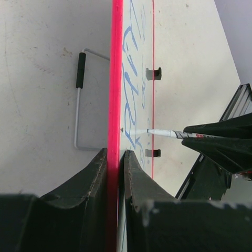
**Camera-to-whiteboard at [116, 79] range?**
4.7 in.

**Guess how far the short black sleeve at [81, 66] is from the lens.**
13.4 in.

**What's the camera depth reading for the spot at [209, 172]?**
23.1 in.

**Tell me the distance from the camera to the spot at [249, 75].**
32.2 in.

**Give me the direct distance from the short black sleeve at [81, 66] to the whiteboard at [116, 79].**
9.4 in.

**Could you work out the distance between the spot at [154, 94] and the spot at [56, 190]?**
15.1 in.

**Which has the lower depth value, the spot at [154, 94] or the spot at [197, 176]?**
The spot at [154, 94].

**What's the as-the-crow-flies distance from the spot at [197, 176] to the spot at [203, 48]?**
13.5 in.

